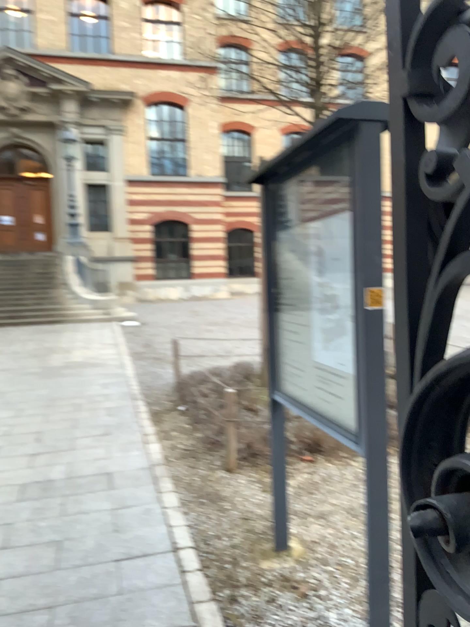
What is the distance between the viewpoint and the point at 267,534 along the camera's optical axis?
2939 mm

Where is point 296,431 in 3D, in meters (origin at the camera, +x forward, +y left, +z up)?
(4.49, -0.53, -1.06)

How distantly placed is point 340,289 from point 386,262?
49cm

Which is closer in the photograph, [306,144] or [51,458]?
[306,144]

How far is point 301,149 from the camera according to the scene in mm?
2217

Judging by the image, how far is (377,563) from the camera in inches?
69.0

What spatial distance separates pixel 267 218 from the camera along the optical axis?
2662mm

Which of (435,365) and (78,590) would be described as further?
(78,590)

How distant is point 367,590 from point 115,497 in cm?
206

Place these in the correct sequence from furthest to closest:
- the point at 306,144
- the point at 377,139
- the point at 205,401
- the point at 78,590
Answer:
the point at 205,401 → the point at 78,590 → the point at 306,144 → the point at 377,139

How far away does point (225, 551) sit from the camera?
109 inches

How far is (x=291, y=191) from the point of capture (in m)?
2.41

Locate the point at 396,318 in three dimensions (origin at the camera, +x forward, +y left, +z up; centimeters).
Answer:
(51, -16, -1)

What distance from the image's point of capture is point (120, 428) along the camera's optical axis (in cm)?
469

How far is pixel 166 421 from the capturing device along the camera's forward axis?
16.1ft

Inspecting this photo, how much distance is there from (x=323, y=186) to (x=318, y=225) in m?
0.16

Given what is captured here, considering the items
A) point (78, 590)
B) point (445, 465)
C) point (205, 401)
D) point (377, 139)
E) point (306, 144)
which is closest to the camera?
point (445, 465)

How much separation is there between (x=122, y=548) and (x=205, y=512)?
0.59 m

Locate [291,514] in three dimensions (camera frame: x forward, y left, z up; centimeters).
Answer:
(315, -34, -125)

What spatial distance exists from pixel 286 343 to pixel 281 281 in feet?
0.98

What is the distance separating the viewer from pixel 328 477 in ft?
11.9

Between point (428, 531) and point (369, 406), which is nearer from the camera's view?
point (428, 531)

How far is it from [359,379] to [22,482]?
112 inches
